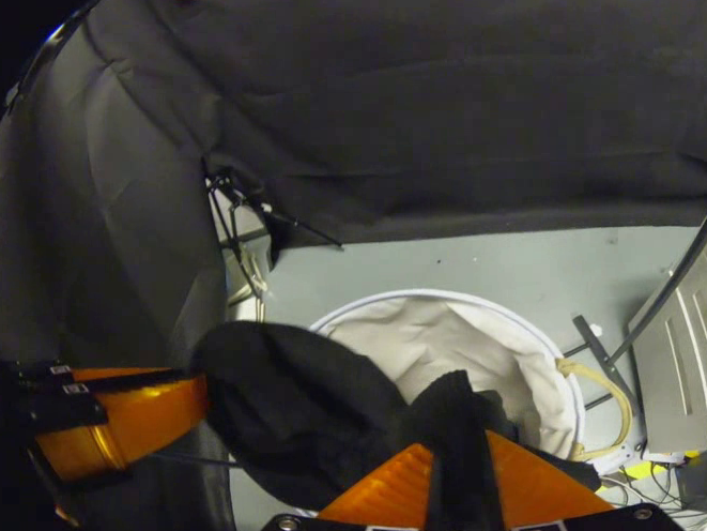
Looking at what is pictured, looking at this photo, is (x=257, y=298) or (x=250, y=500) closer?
(x=250, y=500)

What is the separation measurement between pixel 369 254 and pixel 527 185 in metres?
0.593

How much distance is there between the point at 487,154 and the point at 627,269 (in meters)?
0.617

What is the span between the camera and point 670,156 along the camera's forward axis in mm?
634

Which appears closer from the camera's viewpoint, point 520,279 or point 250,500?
point 250,500

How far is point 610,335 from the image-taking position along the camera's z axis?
0.722 m

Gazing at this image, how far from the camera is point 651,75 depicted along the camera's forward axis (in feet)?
1.506

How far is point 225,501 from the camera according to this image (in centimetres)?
61.0

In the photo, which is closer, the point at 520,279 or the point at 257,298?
the point at 520,279

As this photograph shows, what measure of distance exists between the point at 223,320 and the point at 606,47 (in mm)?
1379

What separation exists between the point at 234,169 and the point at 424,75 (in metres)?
0.642

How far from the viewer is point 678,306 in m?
0.409

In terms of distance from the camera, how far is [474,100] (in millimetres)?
698

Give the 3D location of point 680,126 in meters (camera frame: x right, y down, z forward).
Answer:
(0.861, -0.481, 0.535)

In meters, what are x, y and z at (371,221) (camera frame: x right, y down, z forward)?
(0.058, -0.169, 1.138)

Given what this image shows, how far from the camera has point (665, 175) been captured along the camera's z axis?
693 millimetres

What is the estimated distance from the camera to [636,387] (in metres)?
0.592

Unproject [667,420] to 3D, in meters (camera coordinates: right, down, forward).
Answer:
(0.615, 0.370, 0.397)

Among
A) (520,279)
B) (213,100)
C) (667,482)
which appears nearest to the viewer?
(667,482)

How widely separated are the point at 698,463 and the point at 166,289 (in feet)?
4.811

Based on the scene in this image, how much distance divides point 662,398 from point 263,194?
129.2 centimetres

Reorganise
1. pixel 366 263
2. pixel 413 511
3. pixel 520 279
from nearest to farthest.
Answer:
pixel 413 511, pixel 520 279, pixel 366 263

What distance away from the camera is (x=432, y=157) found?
888mm
